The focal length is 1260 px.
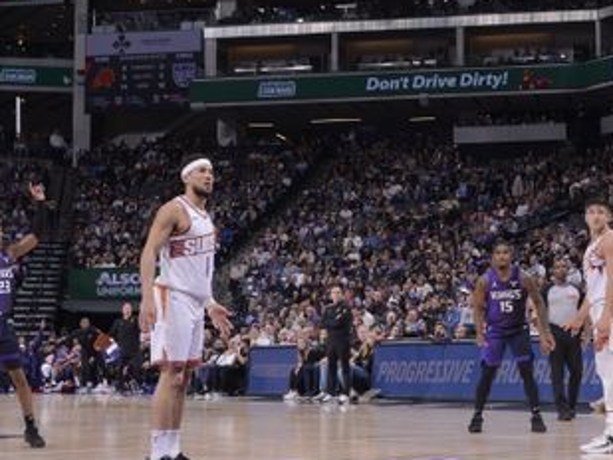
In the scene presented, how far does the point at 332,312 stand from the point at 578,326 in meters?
10.9

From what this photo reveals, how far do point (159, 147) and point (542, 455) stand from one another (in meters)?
34.9

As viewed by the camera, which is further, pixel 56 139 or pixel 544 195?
pixel 56 139

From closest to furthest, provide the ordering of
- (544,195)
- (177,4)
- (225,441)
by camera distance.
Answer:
(225,441)
(544,195)
(177,4)

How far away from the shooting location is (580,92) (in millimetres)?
38091

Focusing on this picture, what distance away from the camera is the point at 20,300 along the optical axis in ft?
128

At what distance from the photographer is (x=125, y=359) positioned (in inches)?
1128

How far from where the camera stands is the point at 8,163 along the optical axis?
44171mm

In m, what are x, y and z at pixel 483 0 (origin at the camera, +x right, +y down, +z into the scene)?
(5.90, -7.71, 41.91)

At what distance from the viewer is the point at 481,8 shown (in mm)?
41221

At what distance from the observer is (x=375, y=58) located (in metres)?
44.7

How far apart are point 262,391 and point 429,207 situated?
1153cm

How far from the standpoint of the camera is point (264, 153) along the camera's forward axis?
42876mm

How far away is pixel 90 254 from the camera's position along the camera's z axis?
39438 millimetres

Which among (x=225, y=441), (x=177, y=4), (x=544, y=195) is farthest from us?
(x=177, y=4)

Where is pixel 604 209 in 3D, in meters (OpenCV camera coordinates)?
(2.58, -0.18, 10.78)

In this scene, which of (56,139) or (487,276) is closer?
(487,276)

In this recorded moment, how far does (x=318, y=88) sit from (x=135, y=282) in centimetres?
857

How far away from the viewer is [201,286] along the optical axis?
951 cm

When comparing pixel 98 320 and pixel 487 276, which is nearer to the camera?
pixel 487 276

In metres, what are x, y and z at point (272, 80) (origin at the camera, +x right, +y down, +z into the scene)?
(-1.06, -4.84, 41.20)

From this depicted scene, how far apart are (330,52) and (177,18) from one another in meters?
5.24

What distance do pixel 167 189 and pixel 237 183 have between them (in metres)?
2.17
